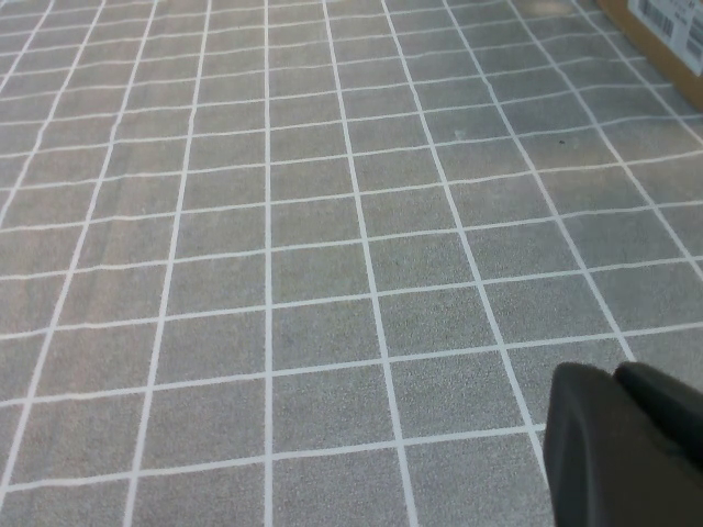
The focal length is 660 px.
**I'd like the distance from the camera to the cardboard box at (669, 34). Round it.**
Approx. 44 centimetres

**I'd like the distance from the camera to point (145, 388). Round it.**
Approx. 29 centimetres

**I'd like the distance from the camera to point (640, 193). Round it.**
Approx. 36 centimetres

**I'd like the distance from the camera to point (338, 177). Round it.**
Approx. 40 centimetres

